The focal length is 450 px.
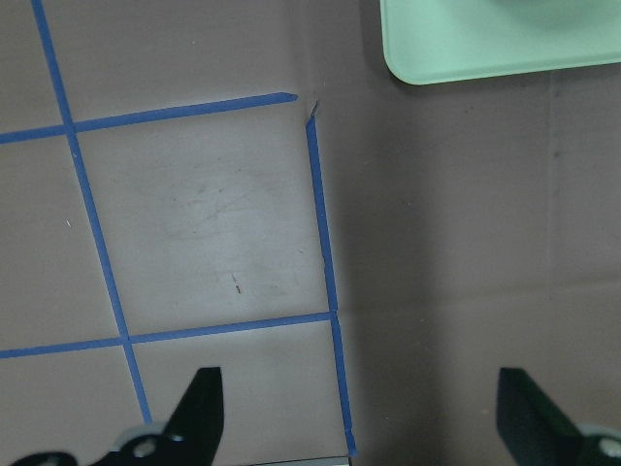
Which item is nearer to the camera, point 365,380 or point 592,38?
point 592,38

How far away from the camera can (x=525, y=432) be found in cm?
11.6

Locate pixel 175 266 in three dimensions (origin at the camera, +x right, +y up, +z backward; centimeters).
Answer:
(-15.9, -3.8, -50.3)

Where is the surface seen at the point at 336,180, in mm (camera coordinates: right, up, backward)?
(18, 55, -476)

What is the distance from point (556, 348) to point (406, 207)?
0.251 meters

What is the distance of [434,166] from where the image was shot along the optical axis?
47.2cm

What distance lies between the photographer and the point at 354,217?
48.7 cm

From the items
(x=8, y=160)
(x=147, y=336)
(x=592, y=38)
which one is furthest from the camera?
(x=147, y=336)

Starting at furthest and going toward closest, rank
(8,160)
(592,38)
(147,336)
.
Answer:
(147,336) > (8,160) > (592,38)

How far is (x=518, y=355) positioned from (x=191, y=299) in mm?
386

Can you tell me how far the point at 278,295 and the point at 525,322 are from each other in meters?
0.285

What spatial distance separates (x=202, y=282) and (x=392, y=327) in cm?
22.3

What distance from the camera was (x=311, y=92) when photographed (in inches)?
17.77

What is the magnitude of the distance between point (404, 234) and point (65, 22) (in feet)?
1.300

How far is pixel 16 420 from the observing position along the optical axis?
22.06 inches

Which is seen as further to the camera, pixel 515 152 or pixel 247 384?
pixel 247 384

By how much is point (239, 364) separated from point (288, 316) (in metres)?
0.086

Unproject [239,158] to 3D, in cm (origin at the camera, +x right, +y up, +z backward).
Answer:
(-8.2, 7.6, -46.9)

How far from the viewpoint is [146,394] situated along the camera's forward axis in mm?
550

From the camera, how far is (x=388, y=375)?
1.778 feet

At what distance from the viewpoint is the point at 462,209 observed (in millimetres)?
484

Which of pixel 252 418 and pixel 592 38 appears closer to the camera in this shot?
pixel 592 38

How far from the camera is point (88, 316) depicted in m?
0.520
